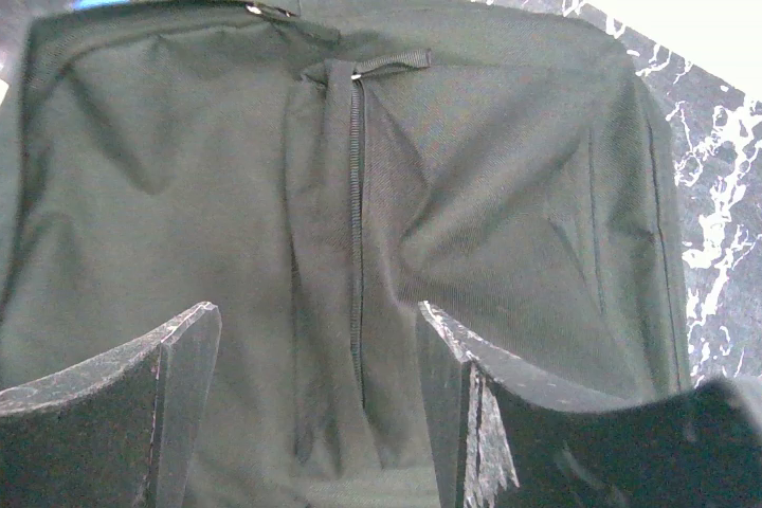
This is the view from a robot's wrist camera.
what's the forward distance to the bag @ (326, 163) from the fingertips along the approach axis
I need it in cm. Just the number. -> 10.4
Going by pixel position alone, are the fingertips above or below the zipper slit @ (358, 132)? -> below
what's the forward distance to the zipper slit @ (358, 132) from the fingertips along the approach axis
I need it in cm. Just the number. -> 10.9
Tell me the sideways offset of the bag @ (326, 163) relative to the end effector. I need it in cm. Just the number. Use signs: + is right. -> +0.3
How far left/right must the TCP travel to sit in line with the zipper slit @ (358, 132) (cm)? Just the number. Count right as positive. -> +1.9
